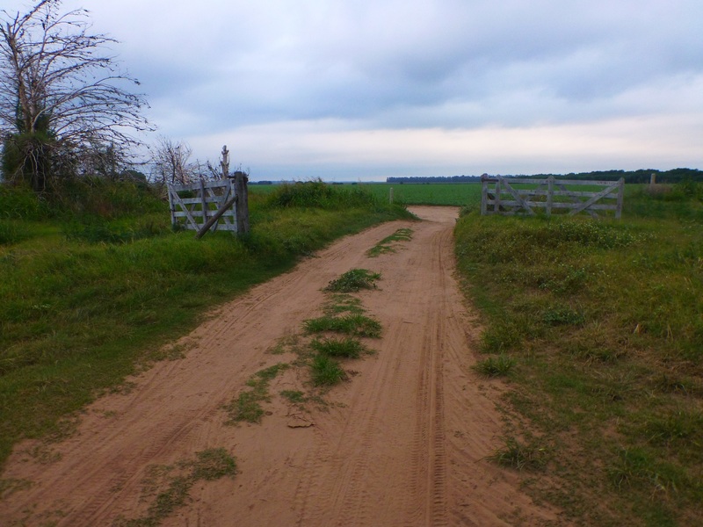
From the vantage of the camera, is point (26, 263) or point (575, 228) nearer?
point (26, 263)

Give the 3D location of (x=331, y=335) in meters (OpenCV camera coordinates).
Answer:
(-0.26, 0.92, 6.55)

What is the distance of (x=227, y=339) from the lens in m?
6.55

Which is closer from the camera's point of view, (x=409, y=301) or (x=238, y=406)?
(x=238, y=406)

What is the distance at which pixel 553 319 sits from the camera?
6500mm

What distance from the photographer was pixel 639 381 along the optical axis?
4.86 m

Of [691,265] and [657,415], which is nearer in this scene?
[657,415]

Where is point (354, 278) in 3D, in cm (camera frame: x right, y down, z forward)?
(6, 28, 929)

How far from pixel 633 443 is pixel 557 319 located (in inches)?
104

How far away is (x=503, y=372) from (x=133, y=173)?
1551 centimetres

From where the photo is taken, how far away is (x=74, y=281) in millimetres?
7652

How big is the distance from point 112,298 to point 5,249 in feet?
13.1

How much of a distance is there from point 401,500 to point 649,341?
141 inches

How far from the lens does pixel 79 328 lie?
6.43 metres

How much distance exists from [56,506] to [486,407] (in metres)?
3.49

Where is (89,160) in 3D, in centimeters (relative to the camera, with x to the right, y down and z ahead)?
(-761, -299, 1472)

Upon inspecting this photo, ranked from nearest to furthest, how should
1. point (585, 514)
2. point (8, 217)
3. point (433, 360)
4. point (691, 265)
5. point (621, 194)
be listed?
point (585, 514) < point (433, 360) < point (691, 265) < point (8, 217) < point (621, 194)

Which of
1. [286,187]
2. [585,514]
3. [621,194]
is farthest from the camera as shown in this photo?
[286,187]

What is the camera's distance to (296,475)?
147 inches

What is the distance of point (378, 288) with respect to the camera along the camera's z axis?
9.14 m

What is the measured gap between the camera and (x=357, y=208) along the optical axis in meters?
23.3

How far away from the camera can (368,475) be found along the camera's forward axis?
374 centimetres

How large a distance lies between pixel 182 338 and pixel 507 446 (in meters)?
4.29
